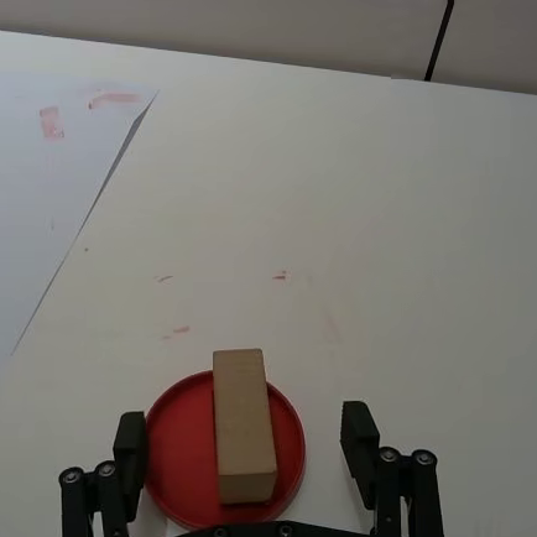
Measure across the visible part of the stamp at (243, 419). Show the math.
True size ≈ 5.2 cm
Opposite edges: (240, 349), (248, 502)
Size in pixels = √((248 − 240)² + (502 − 349)²) = 153 px
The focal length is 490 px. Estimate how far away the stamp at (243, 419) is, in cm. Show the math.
Distance = focal length × true size ÷ size in pixels = 490 × 5.2 ÷ 153 = 16.7 cm
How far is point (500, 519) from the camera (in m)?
0.179
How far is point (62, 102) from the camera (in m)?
0.350
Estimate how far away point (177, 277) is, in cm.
25.3
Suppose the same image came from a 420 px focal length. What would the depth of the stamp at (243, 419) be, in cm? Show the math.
Distance = focal length × true size ÷ size in pixels = 420 × 5.2 ÷ 153 = 14.3 cm
